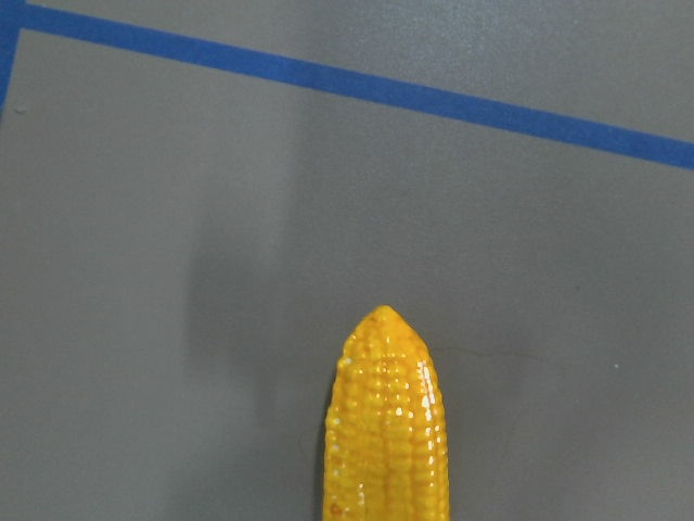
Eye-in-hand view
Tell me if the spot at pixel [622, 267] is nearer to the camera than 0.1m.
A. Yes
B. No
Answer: B. No
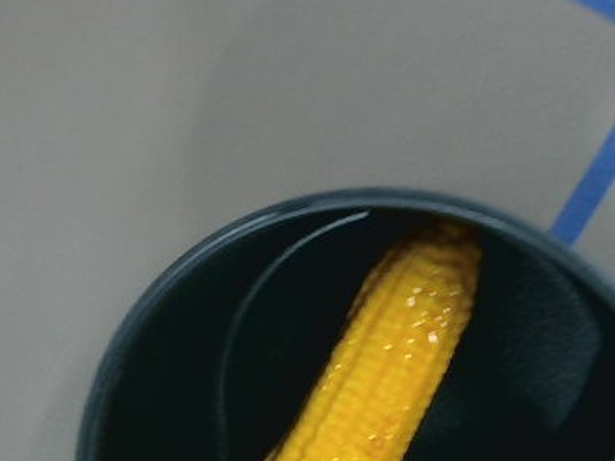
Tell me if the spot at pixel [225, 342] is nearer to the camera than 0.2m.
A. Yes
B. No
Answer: B. No
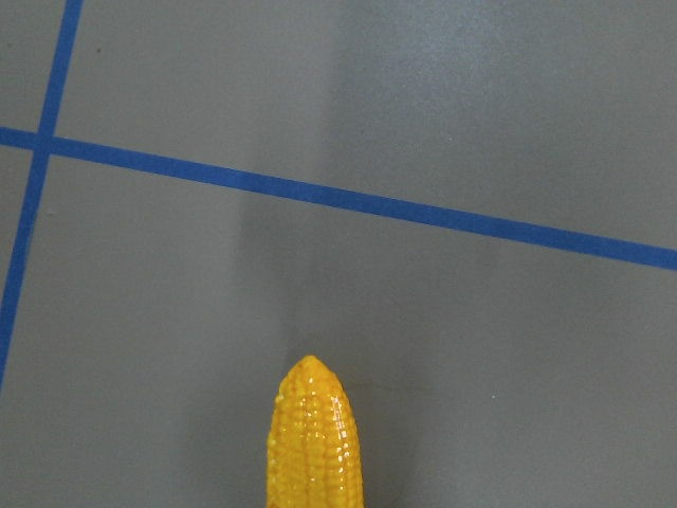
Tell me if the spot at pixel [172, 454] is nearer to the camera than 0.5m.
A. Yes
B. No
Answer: A. Yes
